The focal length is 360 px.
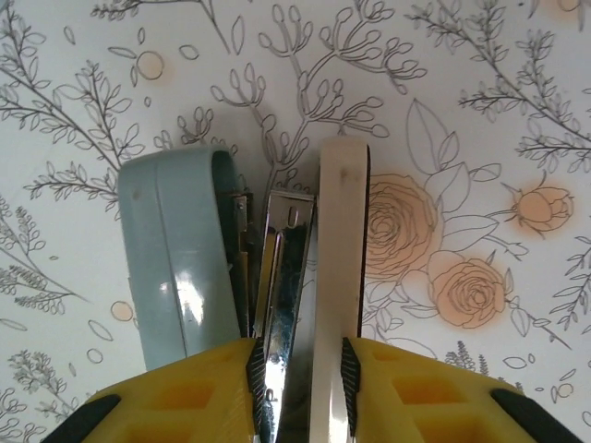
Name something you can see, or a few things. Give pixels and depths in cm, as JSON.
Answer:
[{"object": "stapler", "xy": [175, 268], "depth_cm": 9.7}]

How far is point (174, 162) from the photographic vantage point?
9.7 cm

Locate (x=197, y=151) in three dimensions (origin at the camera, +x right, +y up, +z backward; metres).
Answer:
(-0.028, 0.019, -0.098)

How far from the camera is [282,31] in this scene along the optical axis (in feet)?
0.384

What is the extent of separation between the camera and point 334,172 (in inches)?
3.91

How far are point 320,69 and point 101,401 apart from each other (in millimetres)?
108

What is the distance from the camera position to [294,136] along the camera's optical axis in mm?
123

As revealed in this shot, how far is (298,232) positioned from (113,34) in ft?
0.296

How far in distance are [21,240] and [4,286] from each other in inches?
0.80

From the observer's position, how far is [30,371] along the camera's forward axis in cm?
14.2

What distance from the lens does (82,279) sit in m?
0.134

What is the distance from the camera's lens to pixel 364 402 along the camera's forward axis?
0.243 feet

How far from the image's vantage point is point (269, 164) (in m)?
0.125

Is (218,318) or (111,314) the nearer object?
(218,318)

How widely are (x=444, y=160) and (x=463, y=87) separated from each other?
0.080ft

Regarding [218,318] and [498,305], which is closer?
[218,318]

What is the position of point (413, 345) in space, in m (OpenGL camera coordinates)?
(0.044, -0.047, -0.137)
